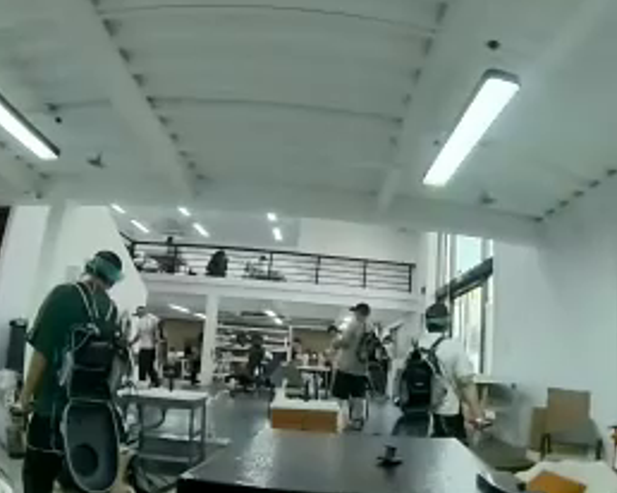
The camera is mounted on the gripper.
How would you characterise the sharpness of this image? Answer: The image is somewhat blurry and low in resolution, with little fine detail visible in the background.
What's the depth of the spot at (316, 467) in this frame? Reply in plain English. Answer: From where the picture was taken, the spot at (316, 467) is about 0.39 meters away.
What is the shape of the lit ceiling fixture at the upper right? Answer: Long and rectangular
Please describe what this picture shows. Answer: The picture shows a spacious white-walled workspace with a railed upper level, where several people, some wearing backpacks, stand among tables and equipment.
